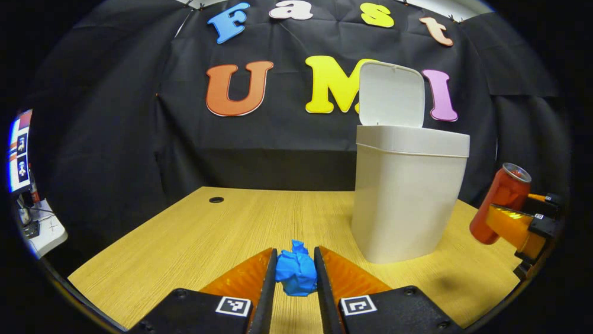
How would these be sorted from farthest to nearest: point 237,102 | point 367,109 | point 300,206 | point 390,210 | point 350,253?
point 237,102 → point 300,206 → point 367,109 → point 350,253 → point 390,210

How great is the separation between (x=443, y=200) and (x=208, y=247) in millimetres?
446

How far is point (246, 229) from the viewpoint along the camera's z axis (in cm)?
40.4

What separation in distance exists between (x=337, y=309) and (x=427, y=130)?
262 mm

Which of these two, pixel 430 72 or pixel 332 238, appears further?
pixel 430 72

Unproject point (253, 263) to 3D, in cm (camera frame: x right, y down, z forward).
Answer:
(-3.0, 7.4, 11.1)

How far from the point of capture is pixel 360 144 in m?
0.35

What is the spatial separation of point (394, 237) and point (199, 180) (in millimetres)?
764

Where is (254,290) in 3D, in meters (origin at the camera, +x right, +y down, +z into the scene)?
(-0.022, 0.073, 0.077)

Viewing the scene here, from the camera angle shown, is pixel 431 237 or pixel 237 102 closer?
pixel 431 237

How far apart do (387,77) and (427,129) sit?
0.23 metres

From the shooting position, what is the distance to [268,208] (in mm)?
537

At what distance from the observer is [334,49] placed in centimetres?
65.1

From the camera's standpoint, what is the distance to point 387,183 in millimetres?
251

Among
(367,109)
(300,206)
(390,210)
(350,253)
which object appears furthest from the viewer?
(300,206)

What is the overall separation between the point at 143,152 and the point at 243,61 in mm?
618

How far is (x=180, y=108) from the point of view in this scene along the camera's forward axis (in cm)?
66.8

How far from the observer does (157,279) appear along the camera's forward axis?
18.8cm

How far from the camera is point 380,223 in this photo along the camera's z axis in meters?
0.27

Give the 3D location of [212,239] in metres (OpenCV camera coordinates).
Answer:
(-0.179, 0.173, 0.347)

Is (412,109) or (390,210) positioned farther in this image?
(412,109)

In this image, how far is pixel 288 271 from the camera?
0.11 m

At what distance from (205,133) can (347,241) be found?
67.3 cm
